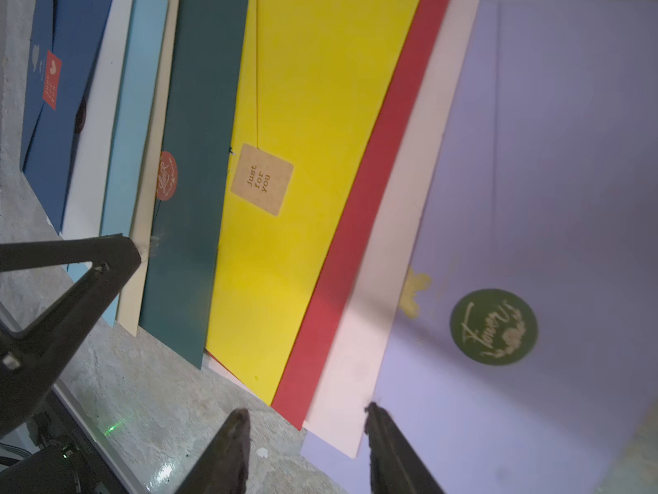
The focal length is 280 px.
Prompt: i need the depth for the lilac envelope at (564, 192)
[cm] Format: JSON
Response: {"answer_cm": 11.1}

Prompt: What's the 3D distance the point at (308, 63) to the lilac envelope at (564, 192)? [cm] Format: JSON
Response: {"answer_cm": 12.5}

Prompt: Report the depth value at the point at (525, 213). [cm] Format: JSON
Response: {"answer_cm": 11.6}

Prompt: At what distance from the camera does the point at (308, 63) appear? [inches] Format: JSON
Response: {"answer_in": 5.7}

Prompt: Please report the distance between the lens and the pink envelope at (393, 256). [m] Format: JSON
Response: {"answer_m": 0.135}

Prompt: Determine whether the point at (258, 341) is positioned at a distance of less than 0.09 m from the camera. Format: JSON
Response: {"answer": false}

